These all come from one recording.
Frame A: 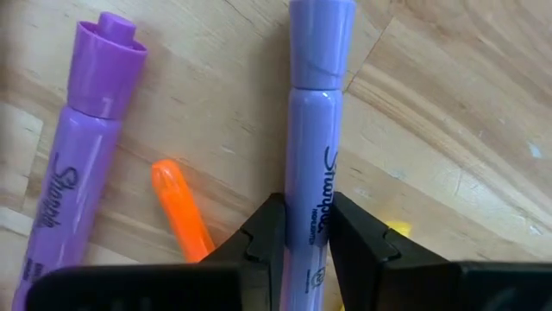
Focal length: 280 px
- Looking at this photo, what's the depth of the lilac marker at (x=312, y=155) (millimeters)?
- 81mm
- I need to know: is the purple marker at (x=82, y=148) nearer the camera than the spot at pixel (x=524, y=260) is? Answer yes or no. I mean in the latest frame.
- yes
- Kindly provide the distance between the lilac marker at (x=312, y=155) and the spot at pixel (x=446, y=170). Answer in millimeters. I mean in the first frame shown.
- 63mm
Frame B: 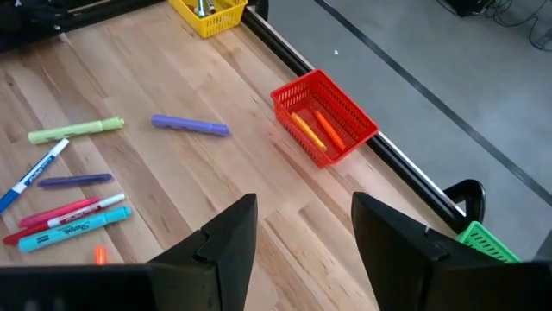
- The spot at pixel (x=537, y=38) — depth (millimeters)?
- 2296mm
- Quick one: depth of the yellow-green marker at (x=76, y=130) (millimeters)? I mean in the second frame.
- 412mm
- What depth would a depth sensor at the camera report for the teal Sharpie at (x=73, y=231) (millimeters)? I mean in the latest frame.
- 351mm
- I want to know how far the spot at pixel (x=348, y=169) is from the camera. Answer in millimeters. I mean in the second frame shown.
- 475mm
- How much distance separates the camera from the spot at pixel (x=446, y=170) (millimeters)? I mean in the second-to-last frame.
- 109mm
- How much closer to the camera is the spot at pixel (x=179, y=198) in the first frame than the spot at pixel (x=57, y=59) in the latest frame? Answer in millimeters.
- 380mm
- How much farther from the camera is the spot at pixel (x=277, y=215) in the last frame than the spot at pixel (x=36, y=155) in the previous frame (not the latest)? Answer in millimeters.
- 310mm
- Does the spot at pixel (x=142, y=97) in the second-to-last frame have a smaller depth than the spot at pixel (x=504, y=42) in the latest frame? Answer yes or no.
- yes
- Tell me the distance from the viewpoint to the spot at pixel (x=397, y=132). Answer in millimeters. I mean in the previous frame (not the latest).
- 104mm
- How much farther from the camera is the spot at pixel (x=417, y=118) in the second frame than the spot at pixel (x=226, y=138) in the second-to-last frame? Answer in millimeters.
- 1626mm
